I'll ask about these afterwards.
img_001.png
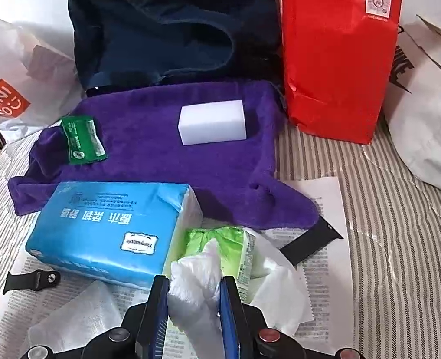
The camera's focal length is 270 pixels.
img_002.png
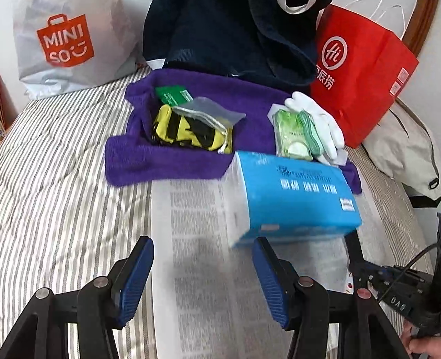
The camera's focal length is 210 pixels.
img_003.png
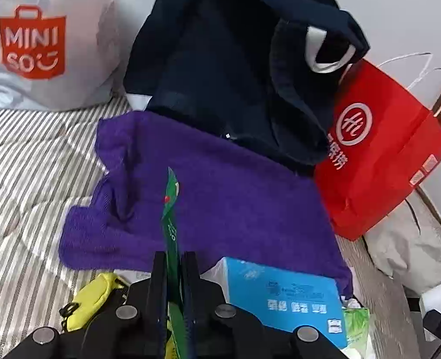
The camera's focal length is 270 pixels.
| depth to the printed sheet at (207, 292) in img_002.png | 0.18 metres |
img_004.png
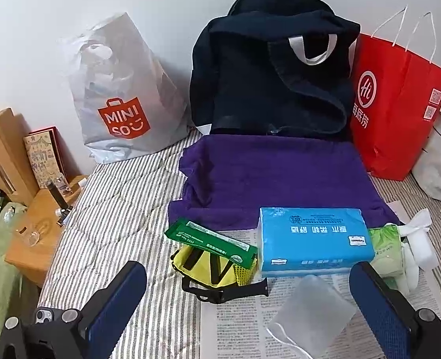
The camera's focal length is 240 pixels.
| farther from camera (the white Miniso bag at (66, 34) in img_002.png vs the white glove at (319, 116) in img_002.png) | the white glove |
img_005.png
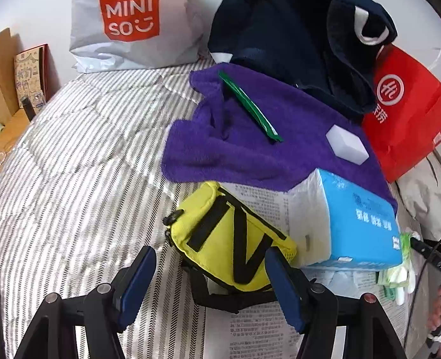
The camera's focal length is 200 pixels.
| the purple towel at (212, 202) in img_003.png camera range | 0.34 metres |
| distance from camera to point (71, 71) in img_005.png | 0.37 metres |
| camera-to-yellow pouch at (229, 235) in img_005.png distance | 0.15 metres |
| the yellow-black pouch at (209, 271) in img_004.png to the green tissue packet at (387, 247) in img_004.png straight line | 0.25 metres |
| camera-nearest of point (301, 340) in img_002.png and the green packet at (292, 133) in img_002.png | point (301, 340) in img_002.png |
